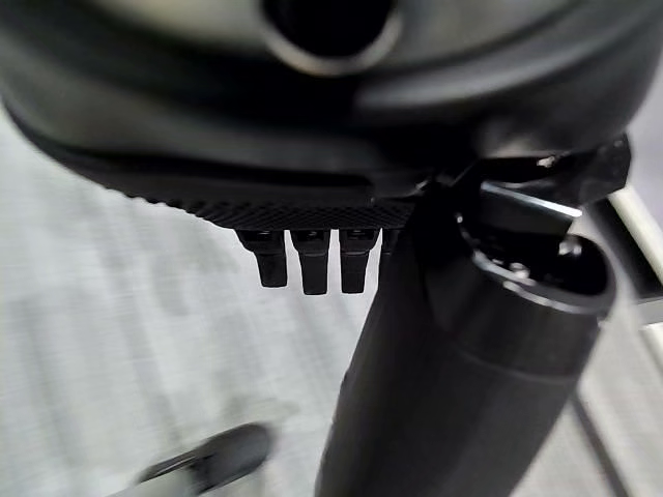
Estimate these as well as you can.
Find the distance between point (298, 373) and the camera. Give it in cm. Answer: 61.6 cm.
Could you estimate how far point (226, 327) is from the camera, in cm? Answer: 59.3 cm.
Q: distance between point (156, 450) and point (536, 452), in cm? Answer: 63.6 cm.
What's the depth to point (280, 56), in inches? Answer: 1.8 in.
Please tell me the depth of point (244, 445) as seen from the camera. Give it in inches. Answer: 19.8 in.
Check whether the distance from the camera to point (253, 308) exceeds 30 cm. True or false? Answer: True.
